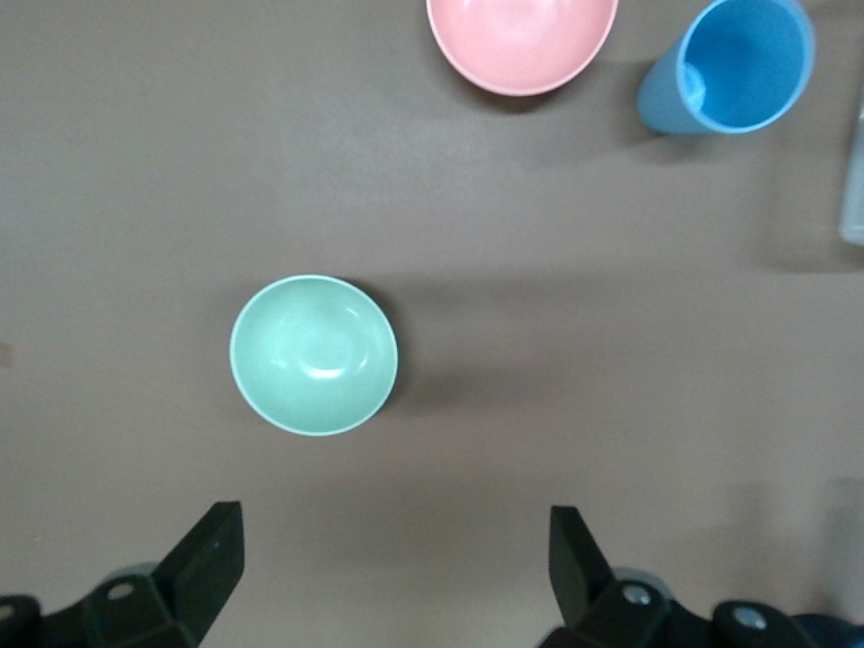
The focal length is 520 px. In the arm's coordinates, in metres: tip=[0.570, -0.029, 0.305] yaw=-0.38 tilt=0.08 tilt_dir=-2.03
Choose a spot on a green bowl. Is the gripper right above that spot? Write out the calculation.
Green bowl: at (313, 343)
Going straight down, the gripper lands at: (422, 324)
Gap right in the image ≈ -0.097 m
Gap up in the image ≈ -0.015 m
Image right, in the arm's axes = (cos(yaw), sin(yaw)) = (cos(-0.38), sin(-0.38)) = (0.929, -0.371)
Image up, in the arm's axes = (-sin(yaw), cos(yaw)) = (0.371, 0.929)
Move = gap right × image right + gap up × image up = -0.097 × (0.929, -0.371) + (-0.015) × (0.371, 0.929) = (-0.096, 0.022) m
New position = tip + move = (0.570, -0.029) + (-0.096, 0.022) = (0.474, -0.007) m
Length of the move = √((-0.096)² + 0.022²) = 0.098 m
Lined up (within 0.02 m)? 0.098 ≥ 0.02, so no
